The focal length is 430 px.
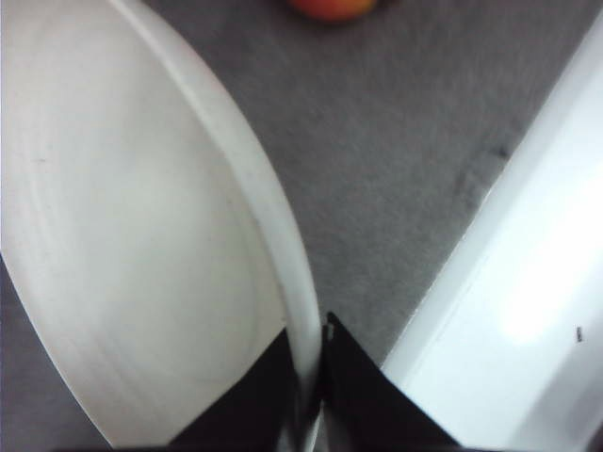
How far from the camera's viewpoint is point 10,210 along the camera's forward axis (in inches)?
7.86

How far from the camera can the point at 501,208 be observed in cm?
25.9

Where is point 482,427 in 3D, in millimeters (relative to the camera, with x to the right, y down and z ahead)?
(103, 123, 261)

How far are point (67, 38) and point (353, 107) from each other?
0.176 meters

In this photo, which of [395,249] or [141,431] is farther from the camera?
[395,249]

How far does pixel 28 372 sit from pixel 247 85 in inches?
10.99

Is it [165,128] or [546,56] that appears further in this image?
[546,56]

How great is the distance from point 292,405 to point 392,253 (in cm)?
19.6

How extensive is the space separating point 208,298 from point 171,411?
0.234 ft

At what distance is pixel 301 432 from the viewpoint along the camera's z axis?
98 mm

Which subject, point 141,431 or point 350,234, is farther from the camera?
point 350,234

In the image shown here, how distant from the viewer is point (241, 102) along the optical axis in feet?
0.950

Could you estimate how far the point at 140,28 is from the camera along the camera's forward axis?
0.281 ft

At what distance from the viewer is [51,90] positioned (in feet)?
0.498

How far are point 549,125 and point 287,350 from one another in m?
0.228

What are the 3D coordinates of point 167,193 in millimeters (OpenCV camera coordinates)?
(-49, -11, 144)

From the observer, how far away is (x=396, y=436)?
70 mm

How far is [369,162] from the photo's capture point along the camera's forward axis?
27.3 cm

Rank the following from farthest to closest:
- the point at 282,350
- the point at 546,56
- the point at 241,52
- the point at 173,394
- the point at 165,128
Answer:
the point at 241,52 > the point at 546,56 > the point at 173,394 > the point at 165,128 > the point at 282,350

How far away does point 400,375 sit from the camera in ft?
0.894

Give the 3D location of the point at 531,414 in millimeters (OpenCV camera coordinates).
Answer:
(129, 113, 255)

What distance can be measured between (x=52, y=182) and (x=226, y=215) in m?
0.100

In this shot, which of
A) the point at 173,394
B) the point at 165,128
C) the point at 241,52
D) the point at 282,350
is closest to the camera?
the point at 282,350
